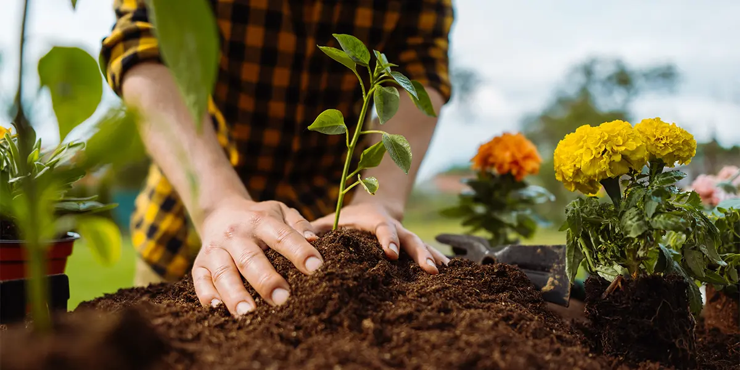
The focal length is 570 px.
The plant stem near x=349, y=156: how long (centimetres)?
17.0 centimetres.
